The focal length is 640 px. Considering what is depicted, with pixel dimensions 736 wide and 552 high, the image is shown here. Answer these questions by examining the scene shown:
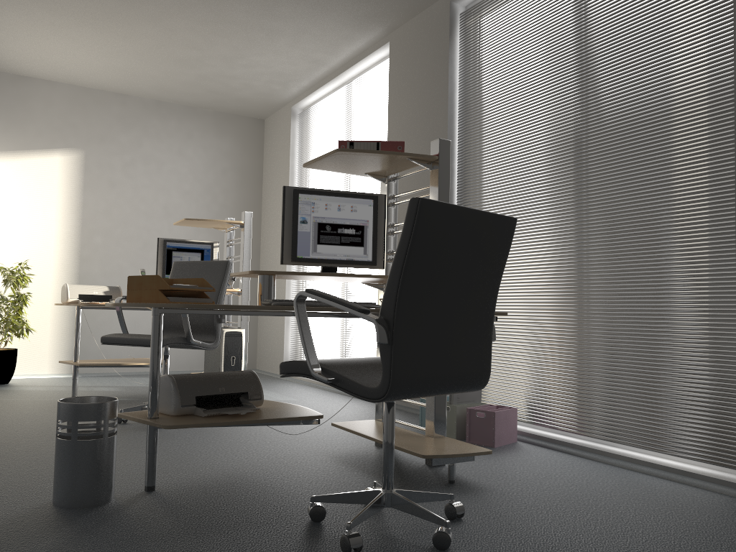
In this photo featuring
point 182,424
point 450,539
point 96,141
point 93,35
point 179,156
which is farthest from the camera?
point 179,156

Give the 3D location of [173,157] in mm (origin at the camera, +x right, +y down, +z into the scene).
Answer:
(-2152, -1309, 7056)

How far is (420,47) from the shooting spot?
480 centimetres

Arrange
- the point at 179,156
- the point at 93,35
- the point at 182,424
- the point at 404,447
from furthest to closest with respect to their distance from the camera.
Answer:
the point at 179,156, the point at 93,35, the point at 404,447, the point at 182,424

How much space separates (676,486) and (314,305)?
1.74 meters

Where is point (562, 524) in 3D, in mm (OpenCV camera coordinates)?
(672, 859, 2204)

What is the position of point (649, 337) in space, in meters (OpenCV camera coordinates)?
(1.36, 0.30, 3.08)

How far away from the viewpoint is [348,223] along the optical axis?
3.11 m

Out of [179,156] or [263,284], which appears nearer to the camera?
[263,284]

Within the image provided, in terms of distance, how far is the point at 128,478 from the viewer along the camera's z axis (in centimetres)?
267

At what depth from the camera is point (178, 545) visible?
1.92m

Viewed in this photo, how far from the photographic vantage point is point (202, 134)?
723cm

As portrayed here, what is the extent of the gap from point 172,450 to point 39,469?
63cm

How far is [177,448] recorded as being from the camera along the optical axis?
10.7 feet

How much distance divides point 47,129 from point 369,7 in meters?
3.69

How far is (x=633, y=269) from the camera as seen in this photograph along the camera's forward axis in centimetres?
317

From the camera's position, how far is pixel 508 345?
3918 mm

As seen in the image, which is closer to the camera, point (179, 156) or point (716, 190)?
point (716, 190)

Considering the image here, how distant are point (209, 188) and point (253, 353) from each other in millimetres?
1960

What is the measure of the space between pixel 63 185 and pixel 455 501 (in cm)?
559

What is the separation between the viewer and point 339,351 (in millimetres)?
6072

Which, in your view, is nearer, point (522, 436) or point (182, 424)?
point (182, 424)

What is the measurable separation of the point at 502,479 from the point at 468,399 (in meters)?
1.00
